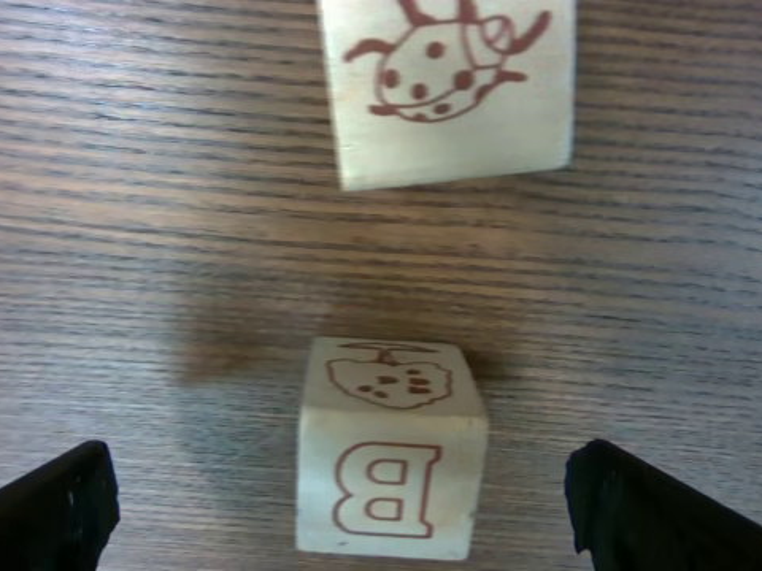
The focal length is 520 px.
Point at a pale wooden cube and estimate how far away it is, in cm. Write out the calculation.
Location: (392, 414)
Edge pixels: (298, 443), (485, 454)
Size in the image = √((485 − 298)² + (454 − 443)²) = 187 px
True size ≈ 3.0 cm
Depth = focal length × true size ÷ size in the image = 520 × 3.0 ÷ 187 = 8.3 cm
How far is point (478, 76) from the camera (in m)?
0.06
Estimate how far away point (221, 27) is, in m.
0.09
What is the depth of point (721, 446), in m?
0.12
